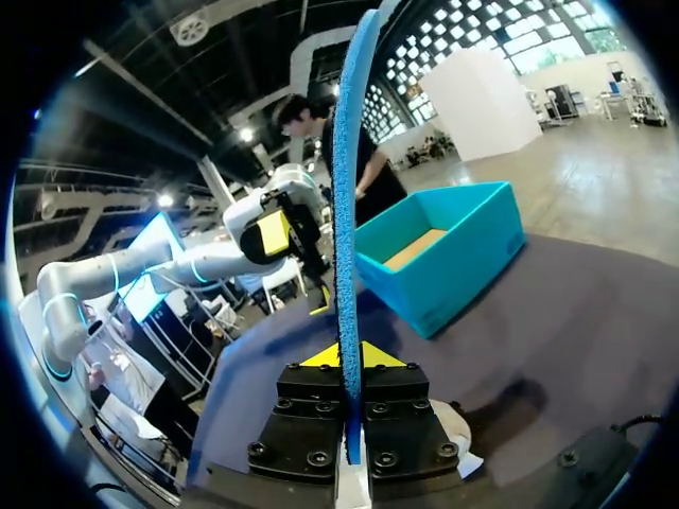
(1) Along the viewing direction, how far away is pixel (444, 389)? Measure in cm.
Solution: 24.0 centimetres
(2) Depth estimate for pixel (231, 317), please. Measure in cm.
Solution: 370.6 centimetres
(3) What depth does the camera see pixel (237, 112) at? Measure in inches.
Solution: 177.1 inches
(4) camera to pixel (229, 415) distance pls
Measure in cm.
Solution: 38.8 centimetres
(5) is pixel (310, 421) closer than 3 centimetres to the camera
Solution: Nope
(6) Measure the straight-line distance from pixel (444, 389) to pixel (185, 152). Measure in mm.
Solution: 6742 millimetres
